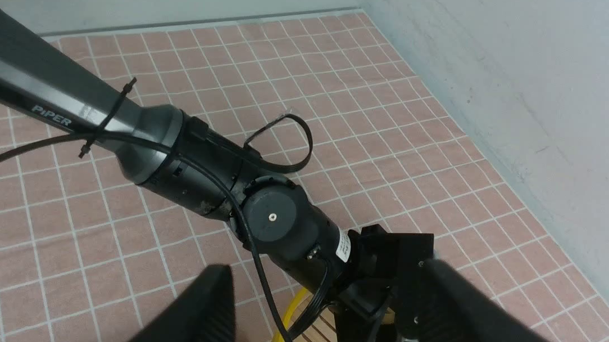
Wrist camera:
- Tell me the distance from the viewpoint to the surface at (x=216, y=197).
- Close to 35.2 cm.
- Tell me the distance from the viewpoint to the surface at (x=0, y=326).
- Close to 49.5 cm.
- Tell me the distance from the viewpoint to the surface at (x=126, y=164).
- Close to 33.2 cm.
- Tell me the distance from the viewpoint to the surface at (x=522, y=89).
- Close to 71.1 cm.
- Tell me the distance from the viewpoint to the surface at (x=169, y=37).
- Close to 84.5 cm.
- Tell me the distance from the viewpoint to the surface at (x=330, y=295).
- Close to 41.0 cm.
